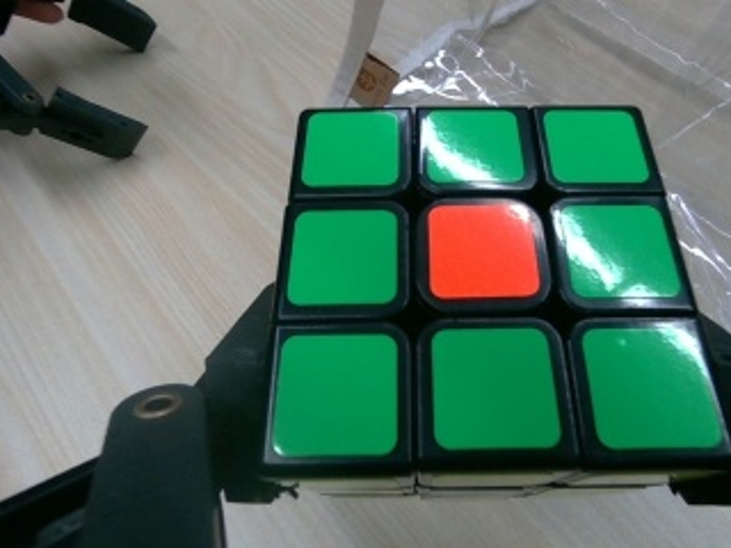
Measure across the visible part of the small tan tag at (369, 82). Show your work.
Physical size ≈ 1.9 cm
Opposite edges: (357, 76), (392, 93)
Size in pixels = √((392 − 357)² + (93 − 76)²) = 39 px
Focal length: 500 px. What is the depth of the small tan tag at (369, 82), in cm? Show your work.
Distance from the camera = focal length × physical size ÷ size in pixels = 500 × 1.9 ÷ 39 = 24.4 cm
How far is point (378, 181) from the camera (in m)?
0.066
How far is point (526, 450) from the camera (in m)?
0.052
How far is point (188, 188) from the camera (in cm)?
25.0
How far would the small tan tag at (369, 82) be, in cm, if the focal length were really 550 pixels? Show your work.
Distance from the camera = focal length × physical size ÷ size in pixels = 550 × 1.9 ÷ 39 = 26.8 cm
